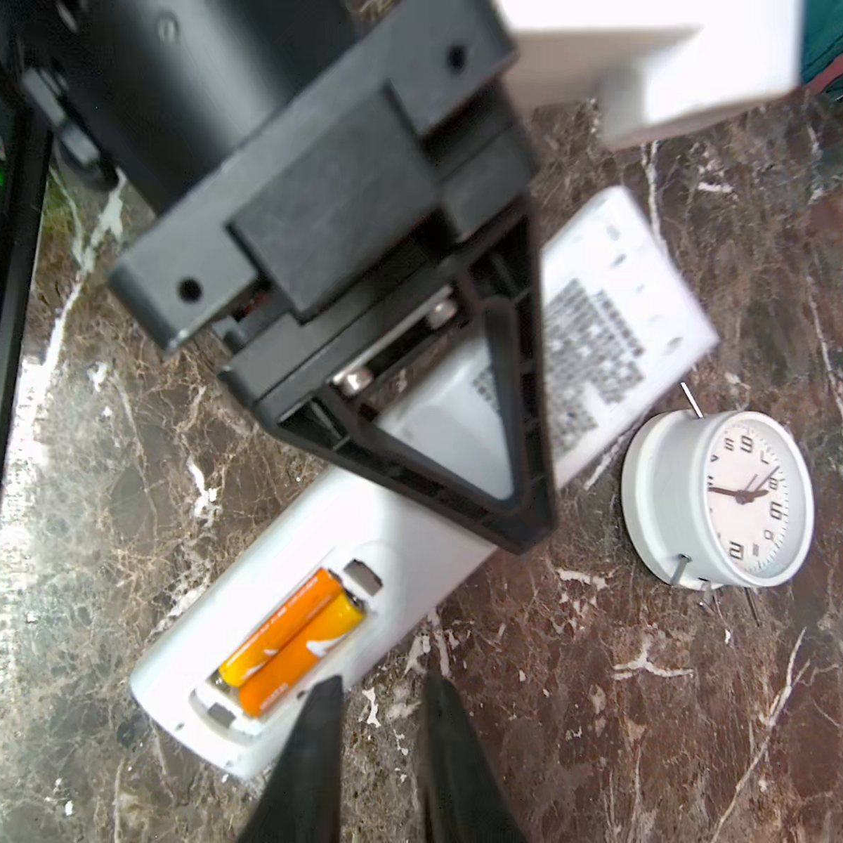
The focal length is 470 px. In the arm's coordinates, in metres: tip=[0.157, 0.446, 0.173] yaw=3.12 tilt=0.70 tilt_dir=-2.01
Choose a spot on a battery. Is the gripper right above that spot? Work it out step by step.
Battery: at (339, 619)
Where the gripper would land: (327, 655)
Gap right in the image ≈ 0.002 m
Gap up in the image ≈ 0.009 m
Image right, in the arm's axes = (cos(yaw), sin(yaw)) = (cos(3.12), sin(3.12)) = (-1.000, 0.022)
Image up, in the arm's axes = (-sin(yaw), cos(yaw)) = (-0.022, -1.000)
Move = gap right · image right + gap up · image up = 0.002 · (-1.000, 0.022) + 0.009 · (-0.022, -1.000) = (-0.002, -0.009) m
Goal = tip + move = (0.157, 0.446) + (-0.002, -0.009) = (0.155, 0.437) m
Length of the move = √((-0.002)² + (-0.009)²) = 0.009 m
Lined up (within 0.02 m)? 0.009 < 0.02, so yes
